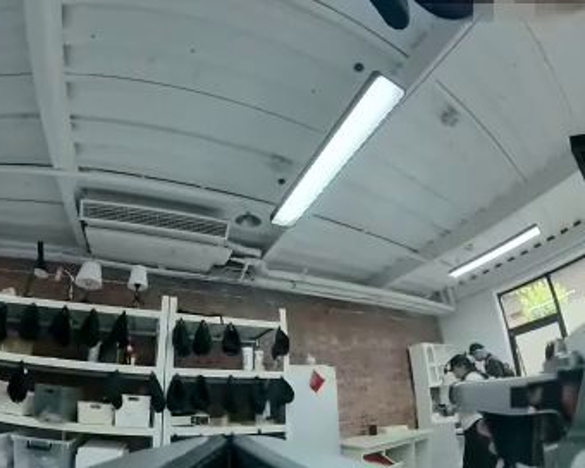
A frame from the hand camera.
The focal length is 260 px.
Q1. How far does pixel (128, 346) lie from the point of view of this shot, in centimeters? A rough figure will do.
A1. roughly 155 cm

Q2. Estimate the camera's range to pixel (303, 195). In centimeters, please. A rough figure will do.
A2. roughly 191 cm

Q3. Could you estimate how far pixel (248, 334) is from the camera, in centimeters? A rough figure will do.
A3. roughly 236 cm

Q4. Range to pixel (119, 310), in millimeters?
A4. roughly 1574 mm

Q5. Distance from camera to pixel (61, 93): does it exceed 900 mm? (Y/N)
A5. Y

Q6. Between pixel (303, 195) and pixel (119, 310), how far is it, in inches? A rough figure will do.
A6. roughly 63 in

